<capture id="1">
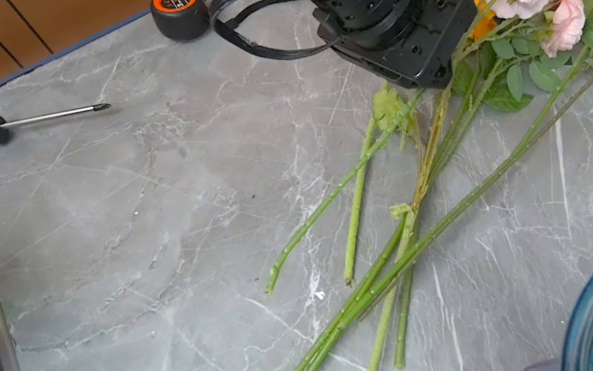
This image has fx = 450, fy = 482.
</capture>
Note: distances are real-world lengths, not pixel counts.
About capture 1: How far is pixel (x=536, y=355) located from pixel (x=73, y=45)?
Approximately 62.7 cm.

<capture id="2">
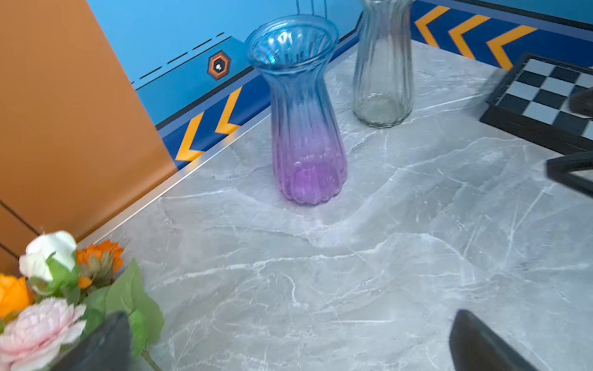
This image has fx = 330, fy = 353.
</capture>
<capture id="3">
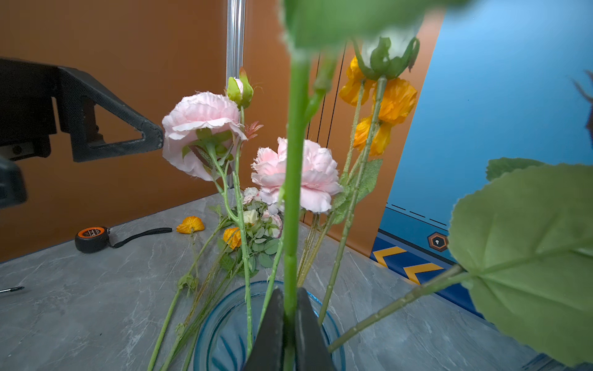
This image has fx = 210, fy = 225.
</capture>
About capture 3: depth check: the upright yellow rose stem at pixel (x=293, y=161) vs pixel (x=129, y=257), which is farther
Probably pixel (x=129, y=257).

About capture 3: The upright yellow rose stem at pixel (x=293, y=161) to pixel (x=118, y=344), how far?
Approximately 44.6 cm.

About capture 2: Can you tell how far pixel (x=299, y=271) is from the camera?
The camera is 42.0 cm from pixel (x=299, y=271).

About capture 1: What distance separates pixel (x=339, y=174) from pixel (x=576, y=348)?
approx 31.0 cm

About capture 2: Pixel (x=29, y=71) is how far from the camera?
36.0 cm, roughly.

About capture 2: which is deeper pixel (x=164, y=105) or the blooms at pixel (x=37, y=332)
Farther: pixel (x=164, y=105)

